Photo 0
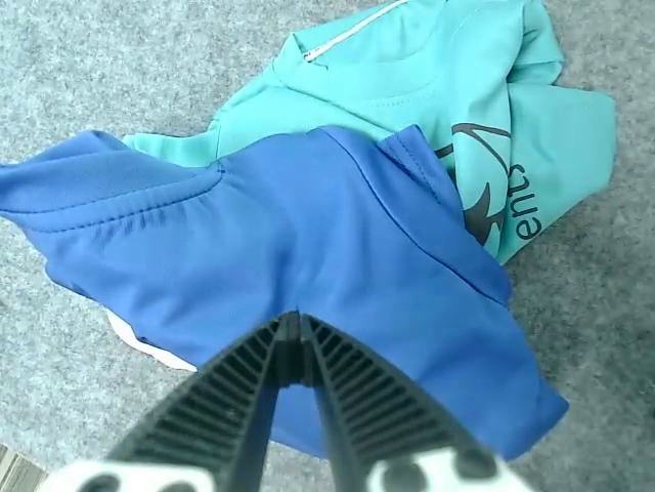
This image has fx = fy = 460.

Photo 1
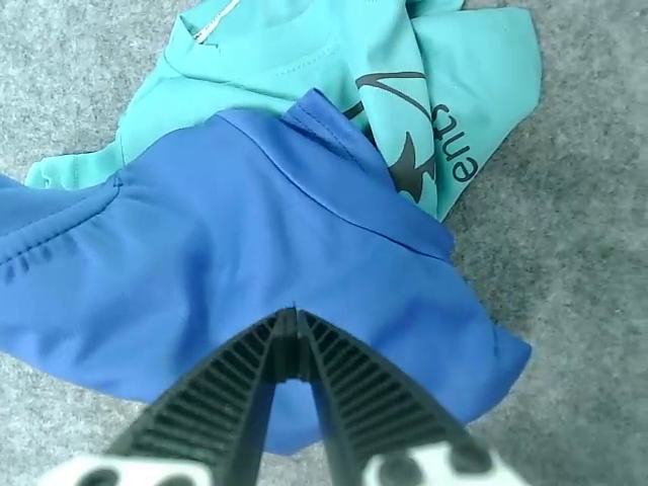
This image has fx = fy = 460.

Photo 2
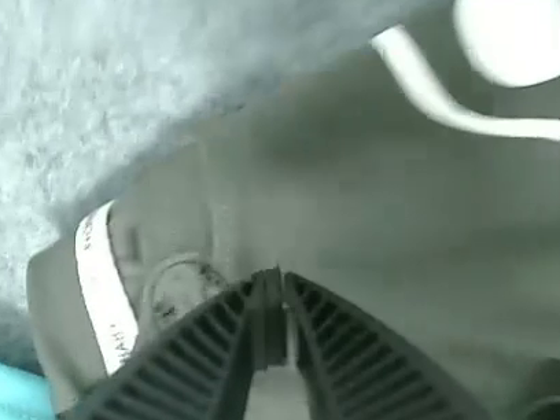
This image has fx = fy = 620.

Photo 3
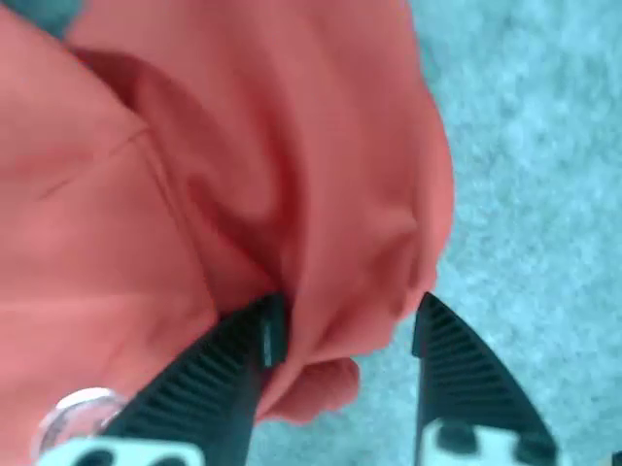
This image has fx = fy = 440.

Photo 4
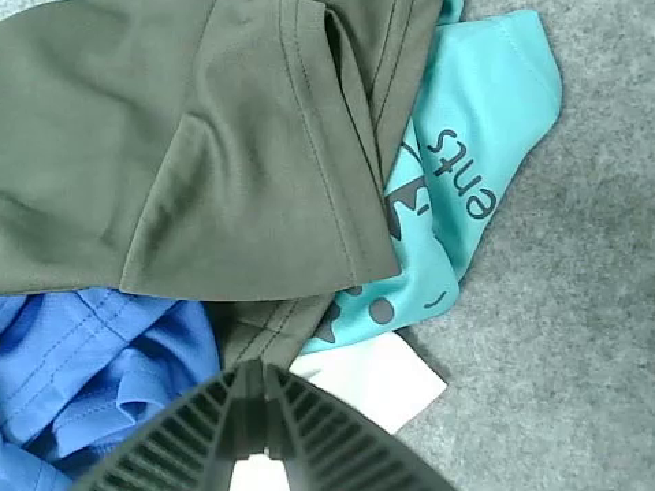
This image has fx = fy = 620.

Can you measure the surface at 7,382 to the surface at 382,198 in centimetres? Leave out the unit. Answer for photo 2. 11.4
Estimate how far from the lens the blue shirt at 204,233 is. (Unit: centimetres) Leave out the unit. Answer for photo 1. 18.8
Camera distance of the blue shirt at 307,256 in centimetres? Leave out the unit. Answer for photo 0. 19.9
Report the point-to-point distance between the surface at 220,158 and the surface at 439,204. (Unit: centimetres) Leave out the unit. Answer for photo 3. 6.7
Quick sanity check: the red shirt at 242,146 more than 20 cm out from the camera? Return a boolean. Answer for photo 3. False
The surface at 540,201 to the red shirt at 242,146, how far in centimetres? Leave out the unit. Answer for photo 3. 10.2
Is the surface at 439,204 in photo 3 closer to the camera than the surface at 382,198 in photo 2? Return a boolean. True
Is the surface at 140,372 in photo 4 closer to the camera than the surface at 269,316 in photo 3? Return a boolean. False
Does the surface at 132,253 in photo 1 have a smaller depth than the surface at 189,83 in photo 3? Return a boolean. False
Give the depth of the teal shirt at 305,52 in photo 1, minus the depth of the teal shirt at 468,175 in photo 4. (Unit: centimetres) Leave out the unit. -4.0
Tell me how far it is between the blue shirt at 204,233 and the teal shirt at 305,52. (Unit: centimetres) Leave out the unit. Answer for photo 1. 10.5
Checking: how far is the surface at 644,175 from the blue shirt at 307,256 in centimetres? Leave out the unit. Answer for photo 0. 20.2
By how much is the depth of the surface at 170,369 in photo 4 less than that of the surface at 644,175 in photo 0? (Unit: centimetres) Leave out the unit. 4.3
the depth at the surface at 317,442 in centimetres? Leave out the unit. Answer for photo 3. 19.0
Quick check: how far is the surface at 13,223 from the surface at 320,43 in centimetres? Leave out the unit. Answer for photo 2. 10.0
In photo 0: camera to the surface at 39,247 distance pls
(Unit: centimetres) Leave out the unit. 15.8
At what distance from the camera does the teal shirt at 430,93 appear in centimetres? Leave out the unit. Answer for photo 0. 24.3
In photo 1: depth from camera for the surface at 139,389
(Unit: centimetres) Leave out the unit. 15.9
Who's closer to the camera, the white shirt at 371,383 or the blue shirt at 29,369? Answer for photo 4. blue shirt
